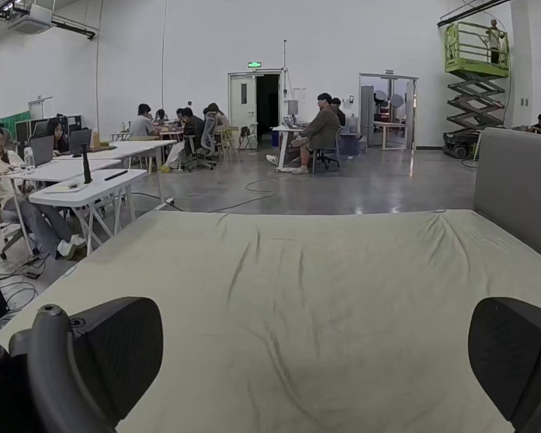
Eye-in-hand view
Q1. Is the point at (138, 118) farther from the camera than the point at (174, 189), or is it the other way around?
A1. The point at (138, 118)

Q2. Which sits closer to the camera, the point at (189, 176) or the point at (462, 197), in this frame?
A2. The point at (462, 197)

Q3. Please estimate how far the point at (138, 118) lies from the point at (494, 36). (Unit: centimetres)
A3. 843 centimeters

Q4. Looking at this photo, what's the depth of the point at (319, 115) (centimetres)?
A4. 393 centimeters

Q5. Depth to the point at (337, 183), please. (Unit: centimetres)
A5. 385 centimeters

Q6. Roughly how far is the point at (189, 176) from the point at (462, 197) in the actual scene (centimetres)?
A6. 417 centimeters

